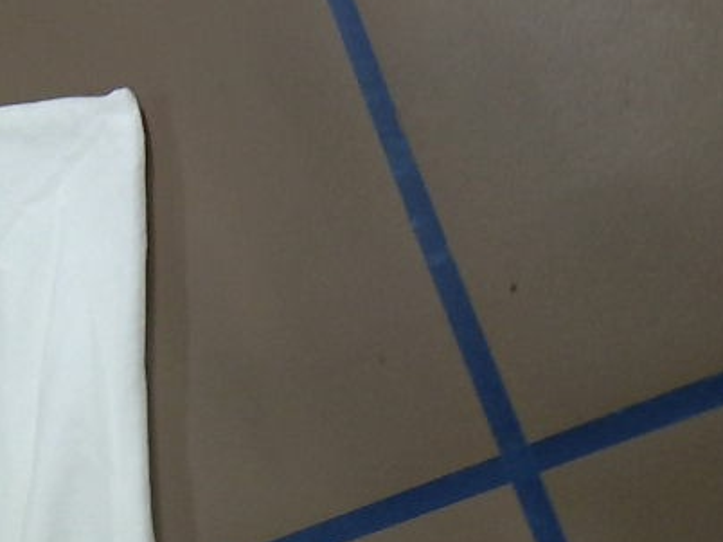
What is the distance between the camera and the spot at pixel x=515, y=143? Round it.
30 centimetres
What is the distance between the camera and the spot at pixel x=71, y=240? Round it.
36 centimetres
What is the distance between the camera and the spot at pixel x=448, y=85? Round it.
31 centimetres
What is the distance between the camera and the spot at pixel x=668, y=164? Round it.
28 centimetres
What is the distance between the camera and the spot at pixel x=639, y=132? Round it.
28 centimetres
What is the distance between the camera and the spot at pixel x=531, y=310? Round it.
29 centimetres
